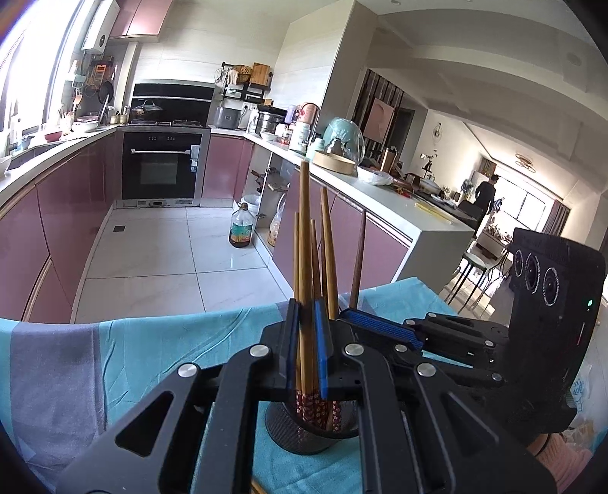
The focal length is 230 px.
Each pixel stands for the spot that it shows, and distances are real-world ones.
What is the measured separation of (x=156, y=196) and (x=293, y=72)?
1.79m

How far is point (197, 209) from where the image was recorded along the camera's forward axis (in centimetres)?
211.6

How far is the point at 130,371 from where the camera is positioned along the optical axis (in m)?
0.18

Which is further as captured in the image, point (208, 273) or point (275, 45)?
point (275, 45)

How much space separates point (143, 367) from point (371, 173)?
3.476 ft

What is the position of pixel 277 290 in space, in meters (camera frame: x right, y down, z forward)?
(-0.188, 0.294, 1.484)

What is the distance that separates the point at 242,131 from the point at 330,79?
1.01 meters

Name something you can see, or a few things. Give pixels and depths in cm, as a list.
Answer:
- teal cloth (171, 342): 23.7 cm

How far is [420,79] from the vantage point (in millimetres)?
2571

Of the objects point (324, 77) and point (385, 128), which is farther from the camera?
point (385, 128)

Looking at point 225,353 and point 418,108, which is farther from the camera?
point 418,108

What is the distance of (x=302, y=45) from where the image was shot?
1656 mm

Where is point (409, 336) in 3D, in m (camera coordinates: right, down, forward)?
(0.072, 0.063, 0.144)

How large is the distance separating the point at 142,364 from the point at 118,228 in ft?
6.16

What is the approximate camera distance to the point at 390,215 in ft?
2.41

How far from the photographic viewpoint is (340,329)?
3.96 inches

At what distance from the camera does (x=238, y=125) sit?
2032 millimetres

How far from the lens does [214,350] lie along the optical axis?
0.837 ft
